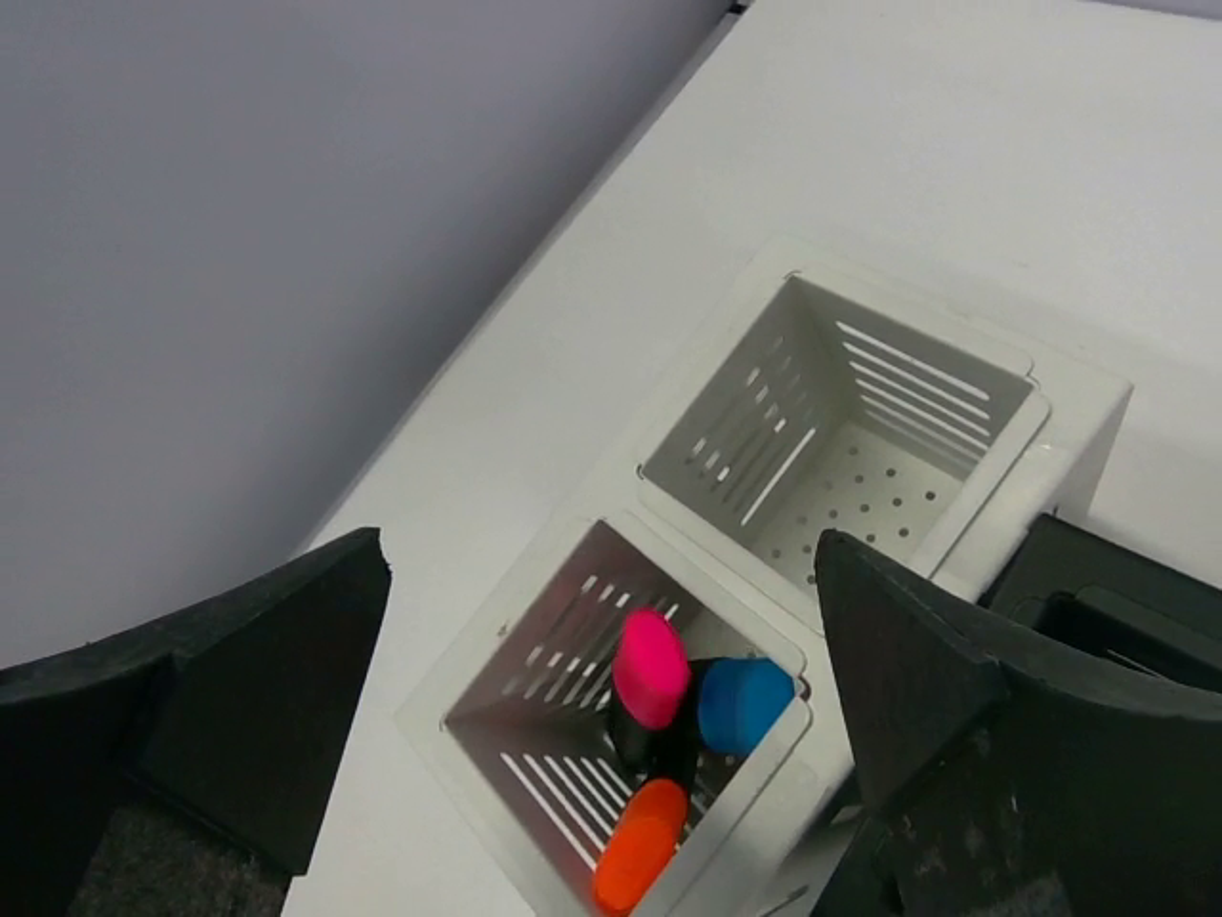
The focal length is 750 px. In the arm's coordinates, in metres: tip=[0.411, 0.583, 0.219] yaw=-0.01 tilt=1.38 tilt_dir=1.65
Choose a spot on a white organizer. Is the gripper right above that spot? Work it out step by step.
White organizer: pixel (842, 402)
Spot straight below the gripper: (694, 618)
Offset right in the image ≈ 0.035 m
Offset up in the image ≈ 0.098 m
Image right, in the arm's axes = (cos(yaw), sin(yaw)) = (cos(-0.01), sin(-0.01)) = (1.000, -0.010)
Image up, in the arm's axes = (-sin(yaw), cos(yaw)) = (0.010, 1.000)
Move = offset right × image right + offset up × image up = 0.035 × (1.000, -0.010) + 0.098 × (0.010, 1.000) = (0.036, 0.098) m
Goal = tip + move = (0.411, 0.583) + (0.036, 0.098) = (0.447, 0.681) m
Length of the move = √(0.036² + 0.098²) = 0.104 m
Lined up (within 0.02 m)? 0.104 ≥ 0.02, so no
